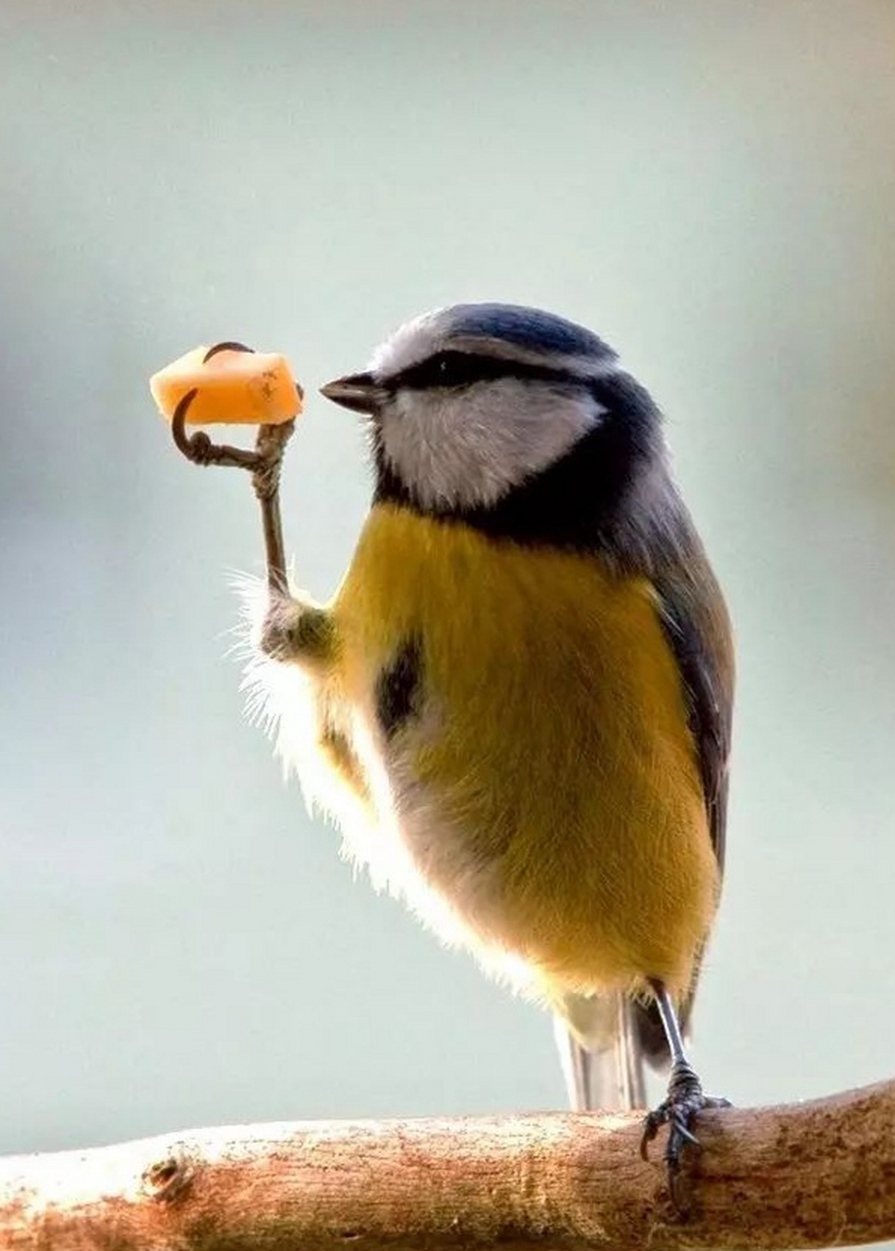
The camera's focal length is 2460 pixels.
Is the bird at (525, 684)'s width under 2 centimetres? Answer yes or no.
no
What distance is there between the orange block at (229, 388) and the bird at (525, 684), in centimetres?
approximately 3.9 centimetres
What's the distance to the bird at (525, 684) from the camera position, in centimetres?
approximately 22.6 centimetres
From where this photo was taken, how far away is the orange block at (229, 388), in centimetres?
approximately 22.7 centimetres
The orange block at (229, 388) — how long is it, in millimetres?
approximately 14 millimetres
